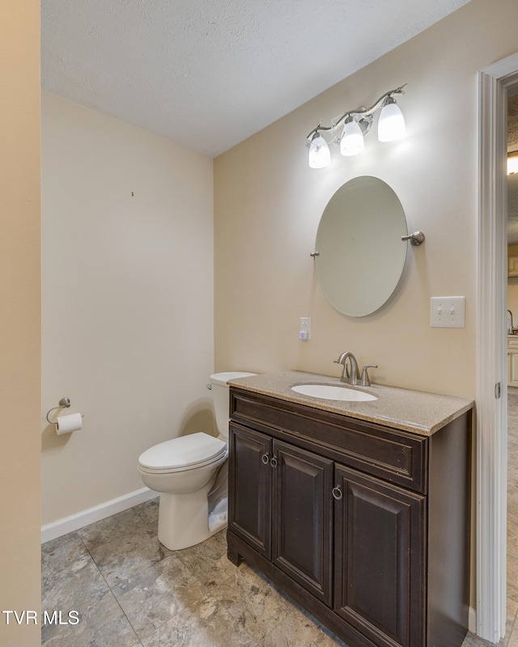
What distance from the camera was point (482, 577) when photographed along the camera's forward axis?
47.1 inches

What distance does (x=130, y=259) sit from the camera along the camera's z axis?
2053 mm

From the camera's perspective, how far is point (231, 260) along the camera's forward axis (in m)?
2.33

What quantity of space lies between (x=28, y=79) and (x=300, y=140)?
148 centimetres

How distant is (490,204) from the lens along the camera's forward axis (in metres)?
1.19

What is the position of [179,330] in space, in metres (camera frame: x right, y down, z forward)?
(-0.57, 0.05, 2.30)

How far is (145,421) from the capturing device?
2.13 metres

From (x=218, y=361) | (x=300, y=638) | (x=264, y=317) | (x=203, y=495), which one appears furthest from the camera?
(x=218, y=361)

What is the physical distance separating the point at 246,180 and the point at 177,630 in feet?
7.76

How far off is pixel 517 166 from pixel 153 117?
2.51 m

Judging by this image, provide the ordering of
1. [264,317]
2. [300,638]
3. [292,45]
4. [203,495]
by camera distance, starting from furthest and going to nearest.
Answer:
[264,317] > [203,495] > [292,45] > [300,638]

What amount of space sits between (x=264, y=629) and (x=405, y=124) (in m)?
2.14

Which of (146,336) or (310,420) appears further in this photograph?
(146,336)

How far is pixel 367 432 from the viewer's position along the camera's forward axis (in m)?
1.06

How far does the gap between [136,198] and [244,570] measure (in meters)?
2.18

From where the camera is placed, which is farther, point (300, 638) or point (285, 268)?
point (285, 268)

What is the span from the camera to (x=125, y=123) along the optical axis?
2010mm

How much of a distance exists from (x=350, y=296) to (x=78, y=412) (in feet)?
5.42

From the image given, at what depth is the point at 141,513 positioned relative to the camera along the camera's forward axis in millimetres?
1989

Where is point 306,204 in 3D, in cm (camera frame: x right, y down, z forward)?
(27, -68, 182)

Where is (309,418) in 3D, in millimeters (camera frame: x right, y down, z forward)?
(193, 363, 1224)

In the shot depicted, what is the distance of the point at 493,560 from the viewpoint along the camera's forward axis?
1182mm

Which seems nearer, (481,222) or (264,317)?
(481,222)
